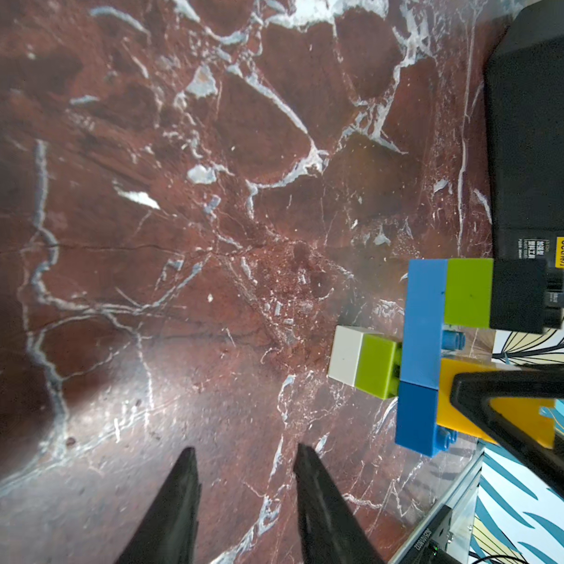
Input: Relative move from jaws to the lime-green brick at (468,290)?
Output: I'd say 4.5 inches to the right, 0.5 inches up and 3.1 inches forward.
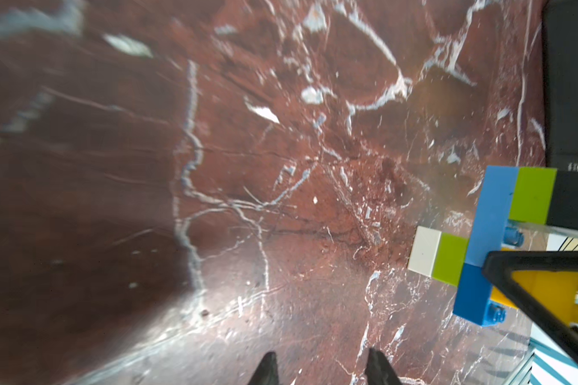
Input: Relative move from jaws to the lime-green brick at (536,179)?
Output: I'd say 5.2 inches to the right, 0.8 inches up and 3.9 inches forward.
